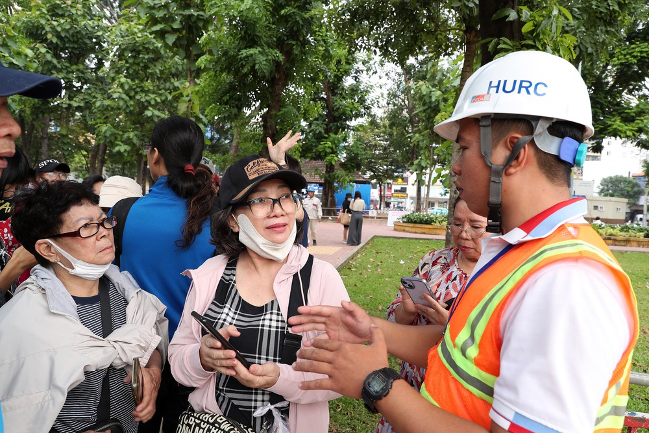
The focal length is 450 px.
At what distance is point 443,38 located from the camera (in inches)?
235

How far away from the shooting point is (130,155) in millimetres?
15000

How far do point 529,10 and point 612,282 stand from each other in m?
3.68

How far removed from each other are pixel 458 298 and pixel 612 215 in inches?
2690

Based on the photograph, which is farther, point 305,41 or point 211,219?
point 305,41

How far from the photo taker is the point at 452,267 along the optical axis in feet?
9.48

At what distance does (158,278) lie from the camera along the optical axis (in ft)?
8.63

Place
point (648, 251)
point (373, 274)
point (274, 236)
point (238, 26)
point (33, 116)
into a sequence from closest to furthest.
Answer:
point (274, 236) < point (238, 26) < point (373, 274) < point (33, 116) < point (648, 251)

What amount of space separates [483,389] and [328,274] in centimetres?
121

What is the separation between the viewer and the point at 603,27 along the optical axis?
4.79 meters

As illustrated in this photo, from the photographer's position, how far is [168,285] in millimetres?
2631

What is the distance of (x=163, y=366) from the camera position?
2.50 meters

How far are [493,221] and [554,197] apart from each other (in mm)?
188

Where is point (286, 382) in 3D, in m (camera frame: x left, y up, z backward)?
(0.17, -0.73, -1.98)

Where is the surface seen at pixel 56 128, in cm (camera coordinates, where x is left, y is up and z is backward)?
(1144, 377, -1914)

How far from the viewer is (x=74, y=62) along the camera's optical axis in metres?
14.5

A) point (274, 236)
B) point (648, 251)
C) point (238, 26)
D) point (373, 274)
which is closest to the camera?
point (274, 236)

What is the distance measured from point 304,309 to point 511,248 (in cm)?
75

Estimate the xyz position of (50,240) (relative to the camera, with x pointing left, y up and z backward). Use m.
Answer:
(1.41, -0.12, -2.31)

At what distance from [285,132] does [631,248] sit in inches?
655

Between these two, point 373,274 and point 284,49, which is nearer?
point 284,49

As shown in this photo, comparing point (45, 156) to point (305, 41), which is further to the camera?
point (45, 156)

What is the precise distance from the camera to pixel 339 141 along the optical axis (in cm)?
2419
